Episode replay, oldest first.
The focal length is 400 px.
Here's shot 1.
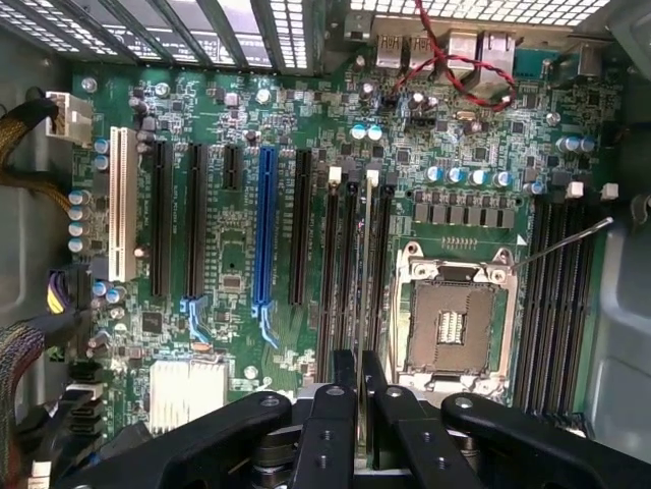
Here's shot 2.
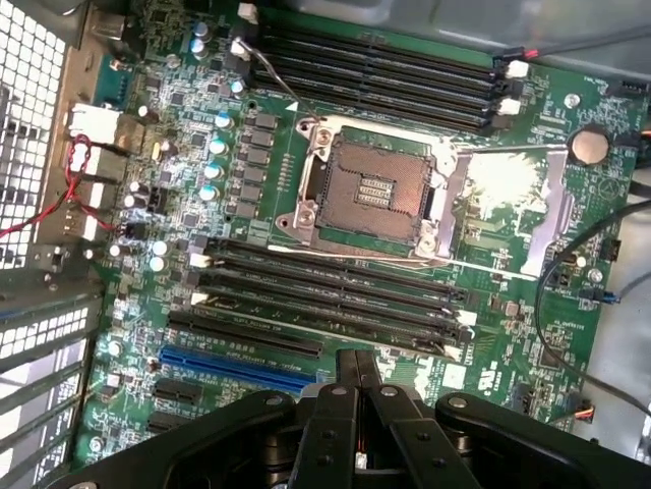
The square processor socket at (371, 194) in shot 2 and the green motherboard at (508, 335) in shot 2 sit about 11.4 cm from each other.
